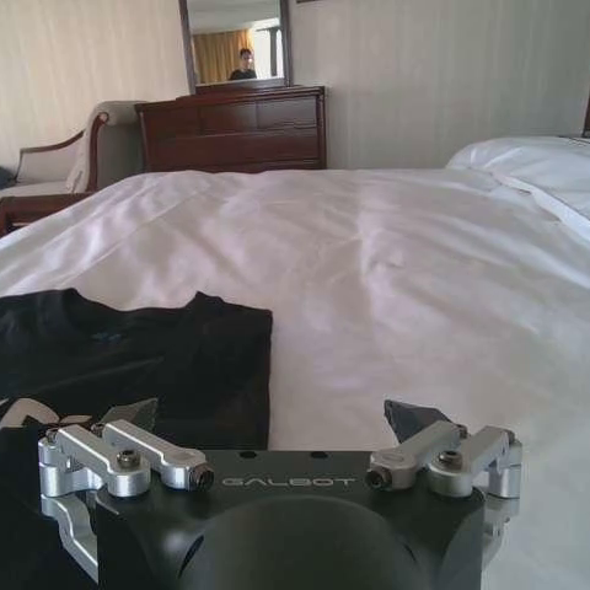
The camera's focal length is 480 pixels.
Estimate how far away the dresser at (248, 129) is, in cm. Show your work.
Real span ~ 113.8 cm
Edge pixels: (142, 134), (324, 127)
Apparent span = sqrt((324 - 142)**2 + (134 - 127)**2) = 182 px
Distance = focal length * real span / apparent span = 480 * 113.8 / 182 = 300.1 cm
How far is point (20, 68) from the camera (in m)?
3.513
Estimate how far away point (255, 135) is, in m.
2.923
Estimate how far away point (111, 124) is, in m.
2.858
